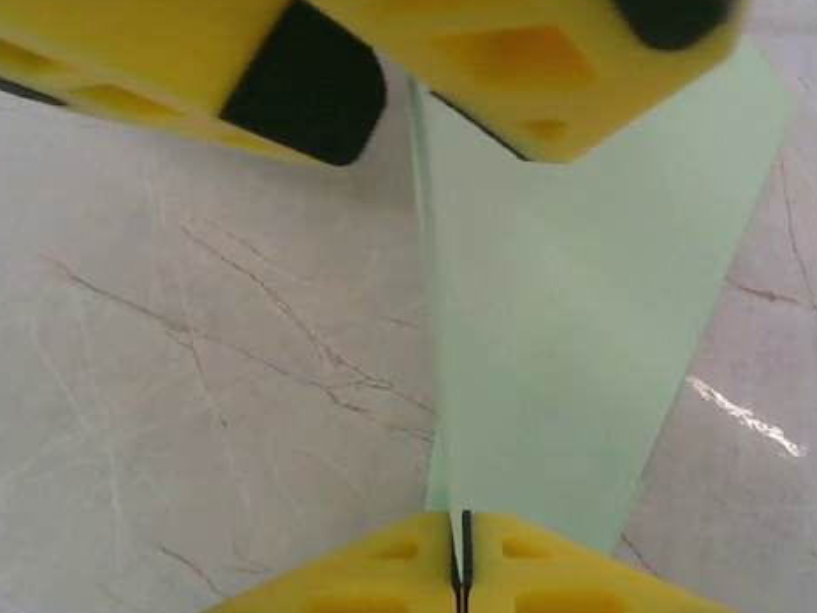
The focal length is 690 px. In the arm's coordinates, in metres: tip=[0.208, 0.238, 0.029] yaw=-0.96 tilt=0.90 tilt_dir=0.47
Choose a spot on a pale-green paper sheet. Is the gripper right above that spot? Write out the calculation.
Pale-green paper sheet: at (584, 324)
Spot straight below the gripper: (440, 560)
Offset right in the picture ≈ 0.028 m
Offset up in the picture ≈ 0.042 m
Picture right, in the arm's axes = (cos(yaw), sin(yaw)) = (cos(-0.96), sin(-0.96)) = (0.574, -0.819)
Picture up, in the arm's axes = (-sin(yaw), cos(yaw)) = (0.819, 0.574)
Move = offset right · picture right + offset up · picture up = 0.028 · (0.574, -0.819) + 0.042 · (0.819, 0.574) = (0.050, 0.001) m
Target = tip + move = (0.208, 0.238) + (0.050, 0.001) = (0.258, 0.239) m
Length of the move = √(0.050² + 0.001²) = 0.050 m
Lined up (within 0.02 m)? 0.050 ≥ 0.02, so no
